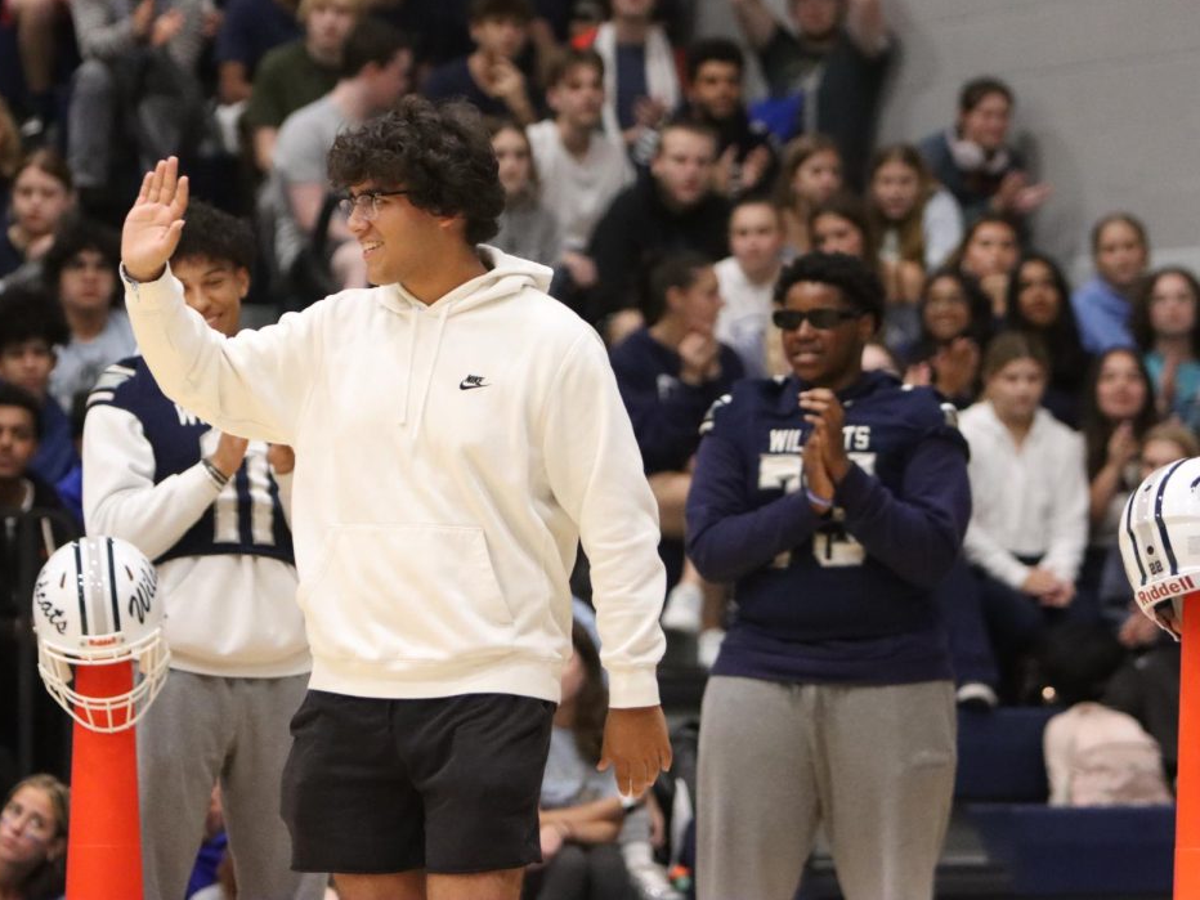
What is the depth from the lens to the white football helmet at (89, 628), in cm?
969.5
